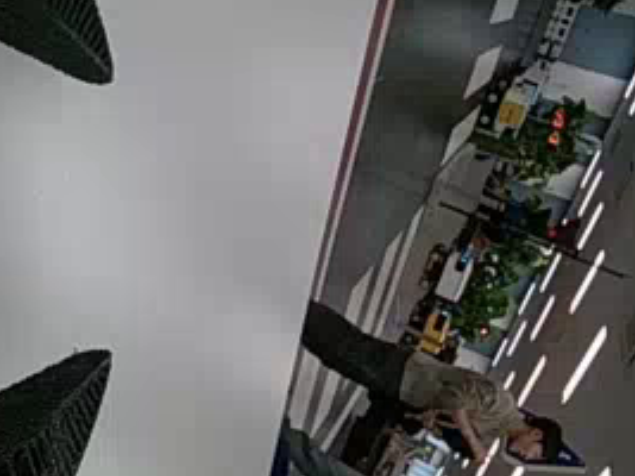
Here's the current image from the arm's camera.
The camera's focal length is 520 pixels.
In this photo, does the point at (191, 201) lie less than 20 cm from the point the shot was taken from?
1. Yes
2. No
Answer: 2.
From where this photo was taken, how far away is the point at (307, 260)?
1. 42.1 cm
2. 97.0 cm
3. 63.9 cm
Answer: 3.
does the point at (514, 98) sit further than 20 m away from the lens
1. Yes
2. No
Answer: 2.
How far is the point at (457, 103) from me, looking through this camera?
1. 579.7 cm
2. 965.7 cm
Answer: 1.
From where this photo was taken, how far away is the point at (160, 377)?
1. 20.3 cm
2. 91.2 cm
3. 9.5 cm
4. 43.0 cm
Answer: 4.
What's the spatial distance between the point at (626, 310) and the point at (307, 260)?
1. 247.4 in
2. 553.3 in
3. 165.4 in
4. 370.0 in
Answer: 1.
